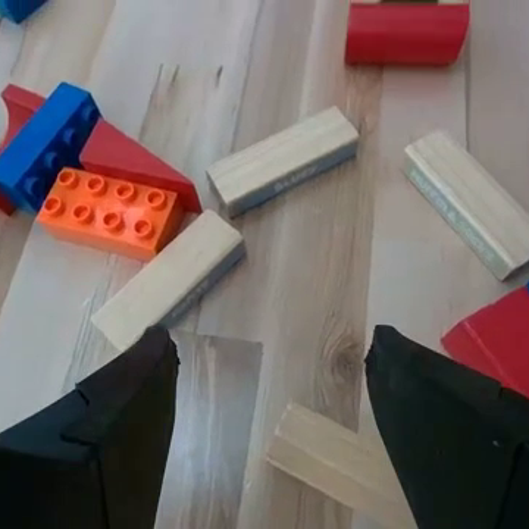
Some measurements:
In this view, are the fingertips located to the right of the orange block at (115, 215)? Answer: Yes
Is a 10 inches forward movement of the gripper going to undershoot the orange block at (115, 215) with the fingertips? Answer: No
